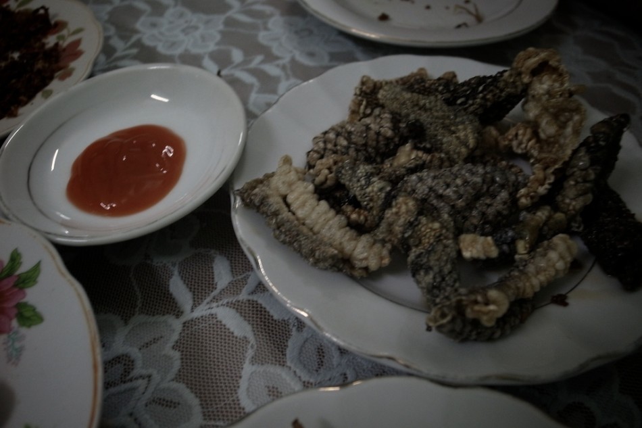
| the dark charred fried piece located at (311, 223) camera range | 29.6 cm |
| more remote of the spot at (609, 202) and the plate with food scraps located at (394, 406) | the spot at (609, 202) |
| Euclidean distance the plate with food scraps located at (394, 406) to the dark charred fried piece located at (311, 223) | 11.0 cm |
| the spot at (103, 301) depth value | 30.6 cm |
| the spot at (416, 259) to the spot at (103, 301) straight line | 18.6 cm |
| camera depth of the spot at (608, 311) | 26.2 cm |
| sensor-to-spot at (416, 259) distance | 27.2 cm |
